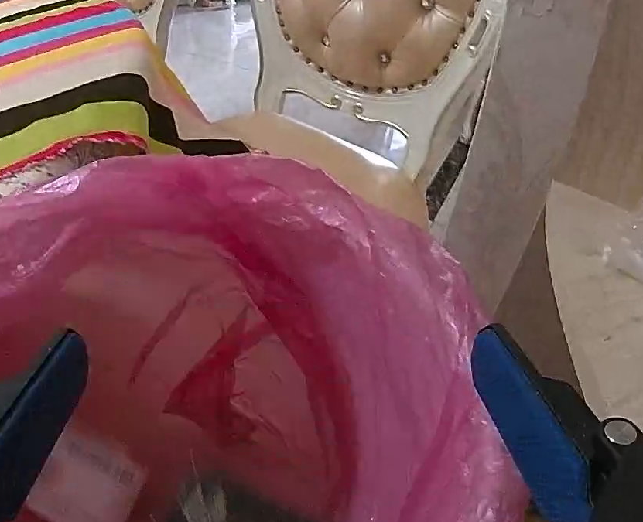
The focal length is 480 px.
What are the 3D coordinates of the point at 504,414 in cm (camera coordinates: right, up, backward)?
(4.1, -3.5, -9.8)

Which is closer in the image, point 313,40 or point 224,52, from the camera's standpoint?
point 313,40

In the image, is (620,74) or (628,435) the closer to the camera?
(628,435)

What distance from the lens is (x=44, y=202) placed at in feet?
0.591

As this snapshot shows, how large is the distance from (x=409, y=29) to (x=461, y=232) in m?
0.544

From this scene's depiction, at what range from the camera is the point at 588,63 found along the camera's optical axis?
204 millimetres

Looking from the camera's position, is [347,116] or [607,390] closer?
[607,390]

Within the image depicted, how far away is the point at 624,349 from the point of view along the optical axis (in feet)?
0.517

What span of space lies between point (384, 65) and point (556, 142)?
609 mm

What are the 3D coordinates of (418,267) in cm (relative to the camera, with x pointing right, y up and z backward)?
(3.9, -0.3, -19.0)

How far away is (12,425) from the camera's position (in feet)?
0.228

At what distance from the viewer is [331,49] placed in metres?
0.814

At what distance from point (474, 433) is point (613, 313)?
0.083 meters

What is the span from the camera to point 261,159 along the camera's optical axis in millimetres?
222

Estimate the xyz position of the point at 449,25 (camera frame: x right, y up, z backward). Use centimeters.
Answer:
(21.4, 37.3, -68.3)

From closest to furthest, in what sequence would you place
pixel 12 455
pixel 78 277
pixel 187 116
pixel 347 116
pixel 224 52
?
pixel 12 455
pixel 78 277
pixel 187 116
pixel 347 116
pixel 224 52

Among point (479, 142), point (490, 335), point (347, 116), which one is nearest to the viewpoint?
point (490, 335)

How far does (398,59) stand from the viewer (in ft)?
2.487

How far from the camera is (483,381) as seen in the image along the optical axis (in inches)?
4.27

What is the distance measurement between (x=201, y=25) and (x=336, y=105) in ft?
9.698

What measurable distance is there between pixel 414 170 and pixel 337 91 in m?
0.211

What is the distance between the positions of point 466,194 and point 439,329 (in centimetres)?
15.3

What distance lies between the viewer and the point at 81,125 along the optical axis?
0.281 metres
